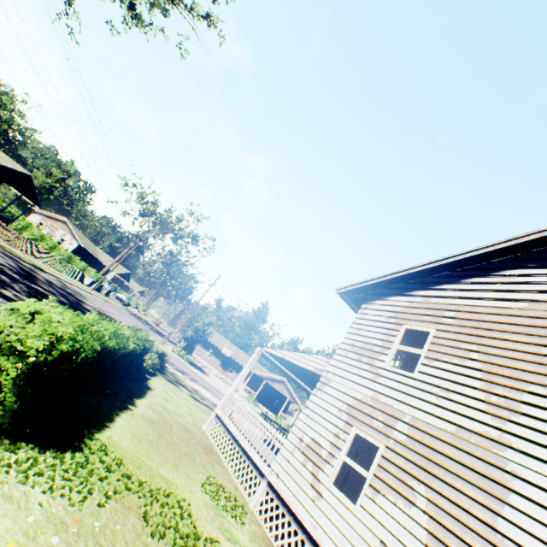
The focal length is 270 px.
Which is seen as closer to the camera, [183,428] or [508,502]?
[508,502]

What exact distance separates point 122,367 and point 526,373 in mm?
10886

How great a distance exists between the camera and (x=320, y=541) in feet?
20.4

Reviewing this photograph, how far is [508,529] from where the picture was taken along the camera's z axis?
4578mm

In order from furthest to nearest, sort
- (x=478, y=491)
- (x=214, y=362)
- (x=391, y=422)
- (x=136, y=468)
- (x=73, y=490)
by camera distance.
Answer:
(x=214, y=362), (x=391, y=422), (x=136, y=468), (x=478, y=491), (x=73, y=490)

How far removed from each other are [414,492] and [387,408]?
190cm

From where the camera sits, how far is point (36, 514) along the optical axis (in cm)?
347

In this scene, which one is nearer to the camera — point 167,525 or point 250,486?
point 167,525

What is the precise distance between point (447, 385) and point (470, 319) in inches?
79.8

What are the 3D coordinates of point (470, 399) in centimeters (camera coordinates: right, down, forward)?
(448, 286, 621)

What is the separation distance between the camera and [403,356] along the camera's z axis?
13.3 meters

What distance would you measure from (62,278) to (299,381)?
2617 centimetres

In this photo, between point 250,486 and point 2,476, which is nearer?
point 2,476

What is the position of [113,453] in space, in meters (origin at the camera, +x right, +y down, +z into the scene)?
(-3.43, 3.85, 5.86)

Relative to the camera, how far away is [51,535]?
11.0ft

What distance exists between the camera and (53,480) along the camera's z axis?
13.5 feet

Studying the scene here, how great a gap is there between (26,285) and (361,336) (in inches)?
663

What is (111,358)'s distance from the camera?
24.4ft

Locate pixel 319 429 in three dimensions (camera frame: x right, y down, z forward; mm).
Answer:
(1399, 4772, 8367)

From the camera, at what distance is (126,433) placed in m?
7.05

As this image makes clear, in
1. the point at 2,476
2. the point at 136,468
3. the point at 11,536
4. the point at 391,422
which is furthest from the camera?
the point at 391,422

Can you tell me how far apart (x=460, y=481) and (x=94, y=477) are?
687cm

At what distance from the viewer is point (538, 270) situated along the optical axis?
715cm
